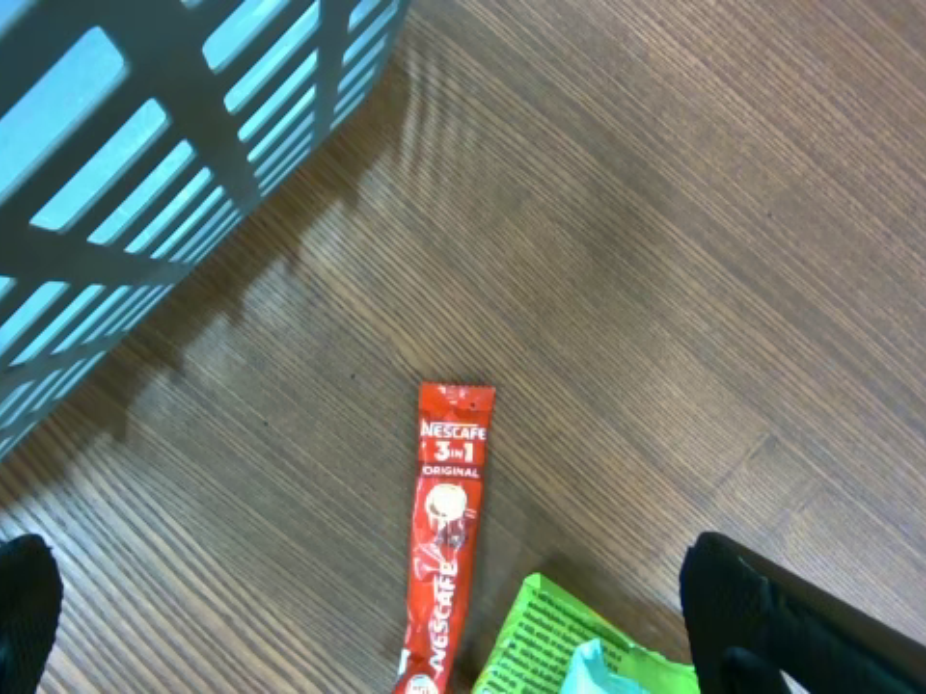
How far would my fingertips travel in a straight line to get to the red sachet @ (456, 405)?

The fingertips are 7.6 in from the red sachet @ (456, 405).

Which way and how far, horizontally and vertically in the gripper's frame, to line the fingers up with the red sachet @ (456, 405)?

The sideways and vertical offset from the gripper's axis to the red sachet @ (456, 405) is 1.5 in to the right and 3.0 in down.

